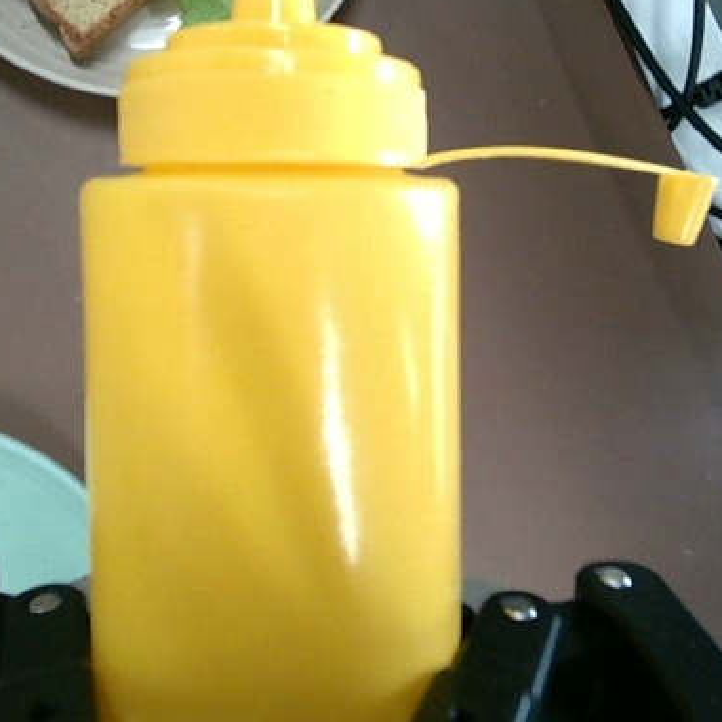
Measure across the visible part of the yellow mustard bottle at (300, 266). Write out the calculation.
True span ≈ 4.5 cm
Edges: (84, 268), (456, 265)
Apparent span = √((456 - 84)² + (268 - 265)²) = 372 px
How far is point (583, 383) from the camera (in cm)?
35.5
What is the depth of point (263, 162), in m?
0.083
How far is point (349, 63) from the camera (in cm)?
8.5
